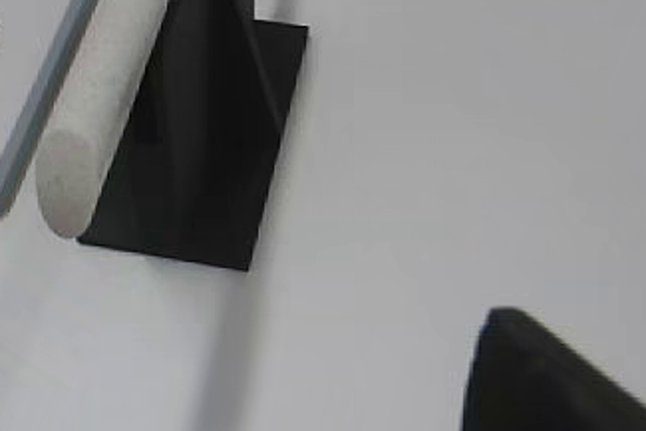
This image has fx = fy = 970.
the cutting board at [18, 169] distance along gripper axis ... 31.9 cm
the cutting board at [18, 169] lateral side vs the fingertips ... left
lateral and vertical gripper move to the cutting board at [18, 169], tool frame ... left: 8.8 cm and down: 10.4 cm
